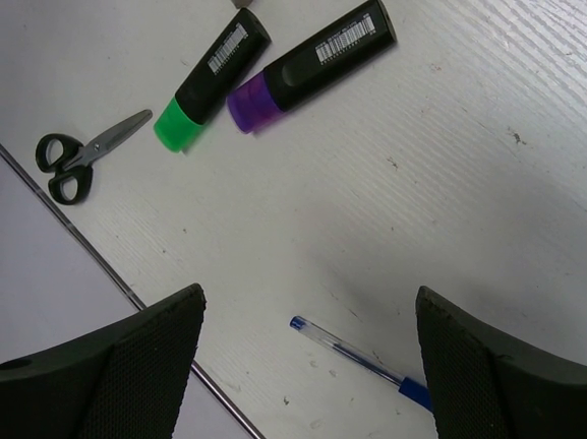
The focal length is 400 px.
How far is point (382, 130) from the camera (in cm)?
21.8
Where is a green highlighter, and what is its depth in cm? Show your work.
Pixel: (242, 41)
Edge pixels: (193, 68), (227, 94)
Size in pixels = √((227 - 193)² + (94 - 68)²) = 43 px
Actual size ≈ 2.7 cm
Distance = focal length × actual size / size in pixels = 400 × 2.7 / 43 = 25.1 cm
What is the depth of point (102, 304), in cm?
39.9
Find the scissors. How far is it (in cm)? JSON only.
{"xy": [71, 167], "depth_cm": 35.4}
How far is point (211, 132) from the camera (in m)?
0.275
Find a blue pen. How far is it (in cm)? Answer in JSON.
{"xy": [410, 388], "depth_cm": 24.7}
